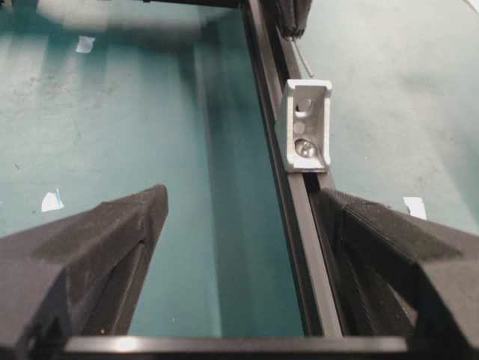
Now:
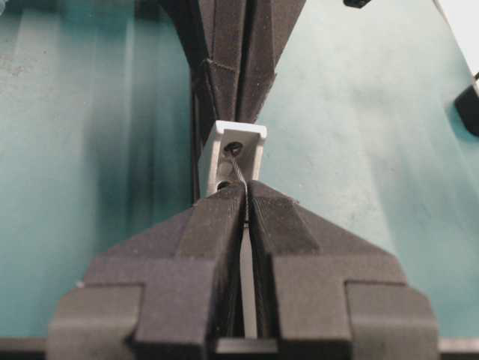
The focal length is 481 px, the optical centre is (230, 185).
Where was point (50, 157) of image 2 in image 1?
[146, 150]
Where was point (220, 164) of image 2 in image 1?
[294, 123]
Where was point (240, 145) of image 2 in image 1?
[310, 101]
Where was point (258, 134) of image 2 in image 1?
[324, 87]
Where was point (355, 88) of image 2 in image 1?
[403, 77]
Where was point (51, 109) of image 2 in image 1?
[141, 114]
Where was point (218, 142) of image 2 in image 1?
[291, 98]
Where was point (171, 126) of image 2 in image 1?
[242, 119]
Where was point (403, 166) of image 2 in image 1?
[461, 136]
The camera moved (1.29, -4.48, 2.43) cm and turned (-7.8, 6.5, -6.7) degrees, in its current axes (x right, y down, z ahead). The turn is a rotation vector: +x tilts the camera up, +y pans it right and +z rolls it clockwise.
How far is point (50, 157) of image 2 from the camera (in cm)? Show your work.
In image 1: (146, 150)
Lens distortion: small
Corrected for the turn = (146, 150) rotated by (7.8, -6.5, 6.7) degrees = (95, 68)
Disparity in y = 68 - 157 = -89 px
Pixels from centre = 68 - 185 = -117 px
Depth = (focal length · move down - pixels from centre · move ahead) / disparity = (481 · (-4.48) - (-117) · 2.43) / (-89) = (-2154.88 - (-284.31)) / (-89) = -1870.57 / (-89) = 21.0 cm
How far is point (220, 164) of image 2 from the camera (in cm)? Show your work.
In image 1: (294, 123)
Lens distortion: small
Corrected for the turn = (294, 123) rotated by (7.8, -6.5, 6.7) degrees = (251, 61)
Disparity in y = 61 - 164 = -103 px
Pixels from centre = 61 - 185 = -124 px
Depth = (focal length · move down - pixels from centre · move ahead) / disparity = (481 · (-4.48) - (-124) · 2.43) / (-103) = (-2154.88 - (-301.32)) / (-103) = -1853.56 / (-103) = 18.0 cm
